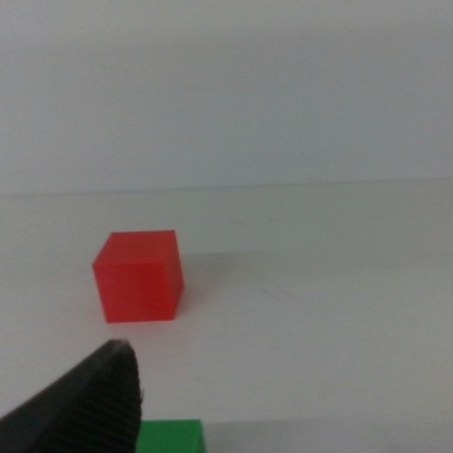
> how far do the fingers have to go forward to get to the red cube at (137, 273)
Close to 273 mm.
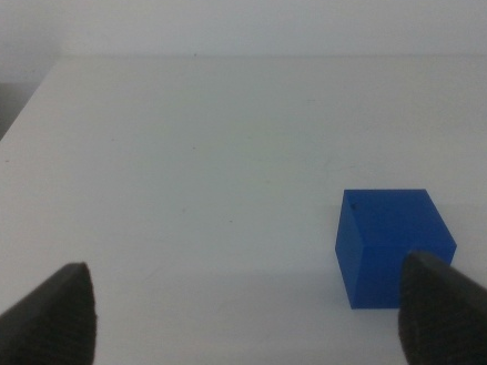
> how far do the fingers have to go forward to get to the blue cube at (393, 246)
Close to 133 mm.
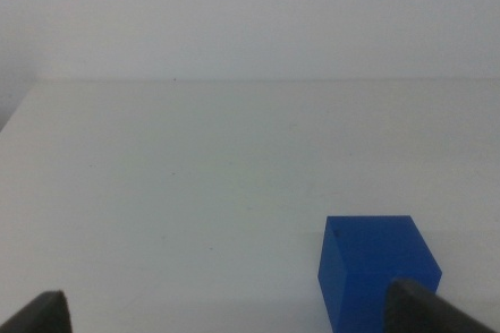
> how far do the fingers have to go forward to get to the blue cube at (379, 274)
Close to 133 mm.
